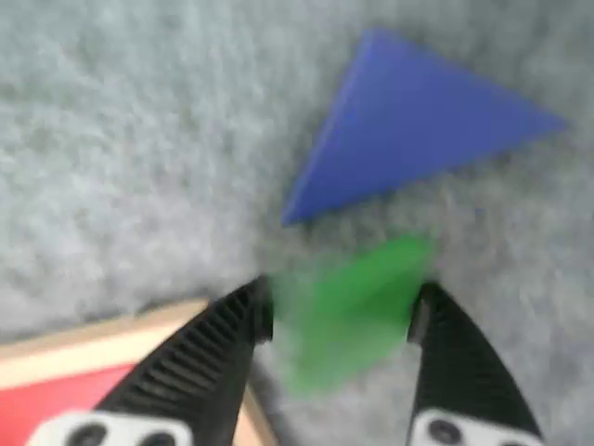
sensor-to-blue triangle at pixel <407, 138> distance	9.2 cm
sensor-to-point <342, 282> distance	9.9 cm
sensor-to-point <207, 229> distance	11.4 cm
